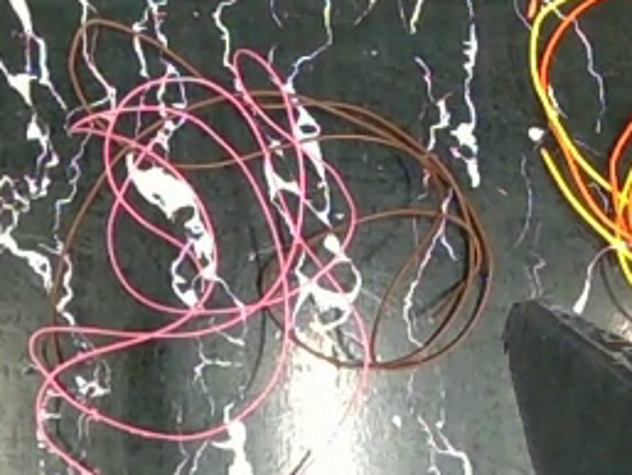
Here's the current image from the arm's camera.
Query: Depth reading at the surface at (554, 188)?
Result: around 16.0 inches
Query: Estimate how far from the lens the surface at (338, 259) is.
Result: around 15.2 inches
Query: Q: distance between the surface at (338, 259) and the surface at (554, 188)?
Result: around 3.8 inches
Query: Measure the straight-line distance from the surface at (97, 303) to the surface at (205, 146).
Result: around 3.0 inches
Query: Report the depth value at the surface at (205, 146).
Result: around 15.0 inches
